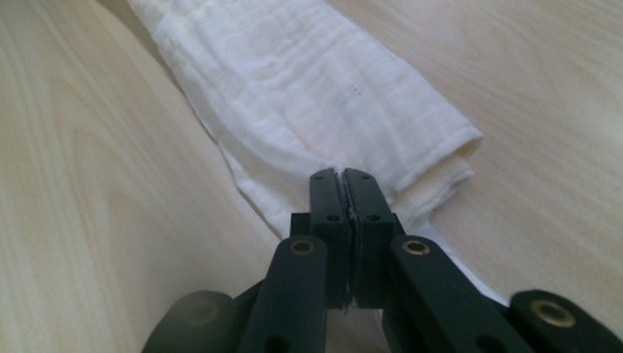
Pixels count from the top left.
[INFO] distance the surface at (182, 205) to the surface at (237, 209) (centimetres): 2.2
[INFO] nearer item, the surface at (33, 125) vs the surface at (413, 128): surface at (413, 128)
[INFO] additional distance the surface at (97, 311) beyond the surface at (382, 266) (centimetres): 3.1
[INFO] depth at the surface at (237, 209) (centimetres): 12.0
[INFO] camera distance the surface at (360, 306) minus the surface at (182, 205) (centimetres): -4.4
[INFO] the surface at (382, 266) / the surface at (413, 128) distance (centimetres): 4.4
